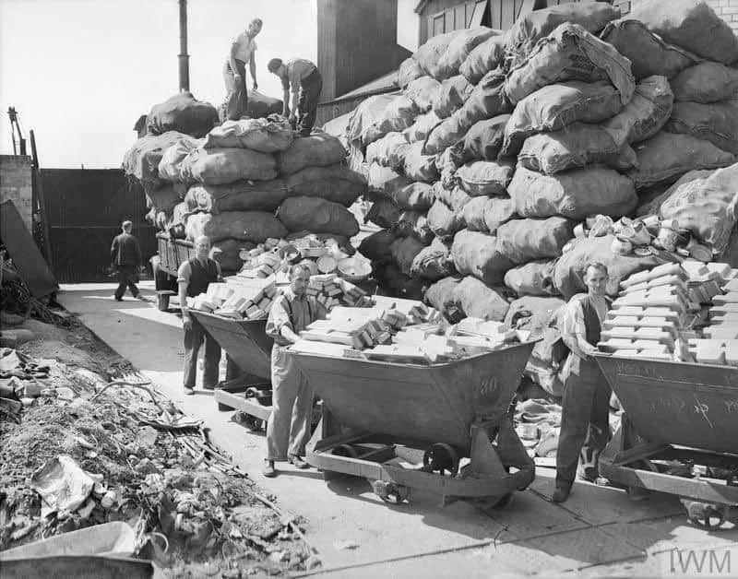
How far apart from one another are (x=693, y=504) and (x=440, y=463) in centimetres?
166

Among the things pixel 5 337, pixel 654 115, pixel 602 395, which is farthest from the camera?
pixel 5 337

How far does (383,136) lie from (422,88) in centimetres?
110

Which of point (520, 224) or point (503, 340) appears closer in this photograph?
point (503, 340)

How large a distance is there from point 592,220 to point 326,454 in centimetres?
345

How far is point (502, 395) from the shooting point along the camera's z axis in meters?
5.60

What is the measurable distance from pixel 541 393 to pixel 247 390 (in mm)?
2761

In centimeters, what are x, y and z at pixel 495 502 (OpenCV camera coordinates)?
(84, 141, 547)

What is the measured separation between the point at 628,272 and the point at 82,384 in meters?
5.05

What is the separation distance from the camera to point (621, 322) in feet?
18.4

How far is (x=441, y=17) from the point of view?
789 inches

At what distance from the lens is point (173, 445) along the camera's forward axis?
22.0 feet

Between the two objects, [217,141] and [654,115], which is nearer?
[654,115]

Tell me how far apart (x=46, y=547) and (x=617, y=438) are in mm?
3771

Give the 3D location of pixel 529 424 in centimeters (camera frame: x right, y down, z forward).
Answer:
(143, 120, 733)

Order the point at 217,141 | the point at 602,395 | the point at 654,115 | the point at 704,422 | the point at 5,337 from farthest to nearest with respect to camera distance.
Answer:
the point at 217,141
the point at 5,337
the point at 654,115
the point at 602,395
the point at 704,422

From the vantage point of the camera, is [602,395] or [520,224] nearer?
[602,395]

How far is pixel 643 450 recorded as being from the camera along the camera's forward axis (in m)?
5.70

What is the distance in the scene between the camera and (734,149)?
8234mm

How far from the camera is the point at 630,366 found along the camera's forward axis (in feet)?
17.2

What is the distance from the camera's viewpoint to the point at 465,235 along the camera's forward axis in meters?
9.35

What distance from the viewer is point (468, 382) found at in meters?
5.23

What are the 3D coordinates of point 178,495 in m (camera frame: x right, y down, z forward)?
(-1.20, 1.30, 5.20)
